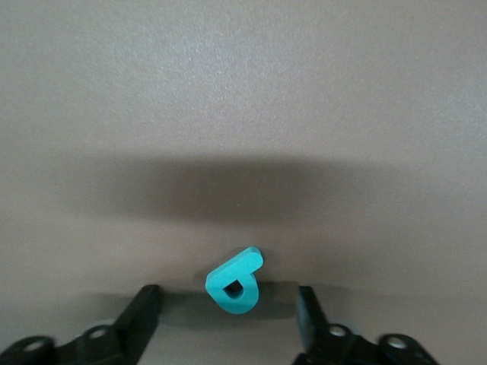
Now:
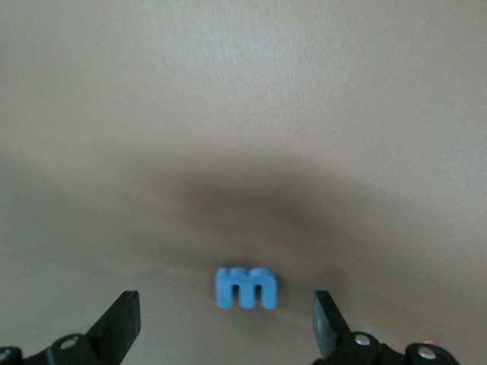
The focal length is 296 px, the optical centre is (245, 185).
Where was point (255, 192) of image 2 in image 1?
[312, 283]
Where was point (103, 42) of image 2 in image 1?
[103, 177]
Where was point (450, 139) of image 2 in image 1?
out of view
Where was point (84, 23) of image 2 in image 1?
[77, 162]
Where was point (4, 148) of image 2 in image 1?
[23, 317]
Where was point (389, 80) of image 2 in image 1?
[427, 128]
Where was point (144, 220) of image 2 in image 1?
[198, 346]
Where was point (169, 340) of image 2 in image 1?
out of view
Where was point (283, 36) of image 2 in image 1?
[301, 114]
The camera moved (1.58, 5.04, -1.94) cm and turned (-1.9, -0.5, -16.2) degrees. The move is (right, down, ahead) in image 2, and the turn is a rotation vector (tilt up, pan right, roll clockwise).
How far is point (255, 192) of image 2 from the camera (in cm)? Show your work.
Match in image 1: (312, 283)
Lens distortion: small
Without the rotation = (312, 283) rotated by (1.9, 0.5, 16.2) degrees = (286, 287)
Disparity in y = 287 - 192 = 95 px
Pixels from centre = 287 - 185 = 102 px
Depth = (focal length * move down - pixels from centre * move ahead) / disparity = (296 * 5.04 - 102 * (-1.94)) / 95 = (1491.84 - (-197.88)) / 95 = 1689.72 / 95 = 17.8 cm
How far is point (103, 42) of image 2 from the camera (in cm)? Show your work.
Match in image 1: (103, 177)
Lens distortion: small
Without the rotation = (103, 177) rotated by (1.9, 0.5, 16.2) degrees = (115, 128)
Disparity in y = 128 - 42 = 86 px
Pixels from centre = 128 - 185 = -57 px
Depth = (focal length * move down - pixels from centre * move ahead) / disparity = (296 * 5.04 - (-57) * (-1.94)) / 86 = (1491.84 - 110.58) / 86 = 1381.26 / 86 = 16.1 cm
